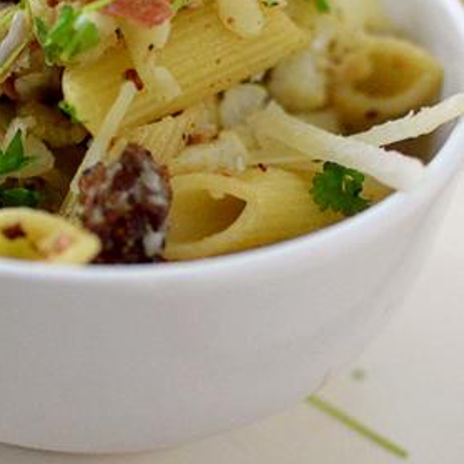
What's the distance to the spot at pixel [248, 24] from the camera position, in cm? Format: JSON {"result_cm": 33.7}
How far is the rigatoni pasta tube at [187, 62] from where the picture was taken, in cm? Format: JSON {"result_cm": 33.6}
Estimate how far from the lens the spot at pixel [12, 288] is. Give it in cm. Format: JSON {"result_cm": 29.9}
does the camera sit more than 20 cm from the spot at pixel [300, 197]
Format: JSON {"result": true}
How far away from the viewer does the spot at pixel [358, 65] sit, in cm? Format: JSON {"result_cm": 36.3}
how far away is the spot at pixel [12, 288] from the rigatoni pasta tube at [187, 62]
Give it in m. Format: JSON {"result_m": 0.057}
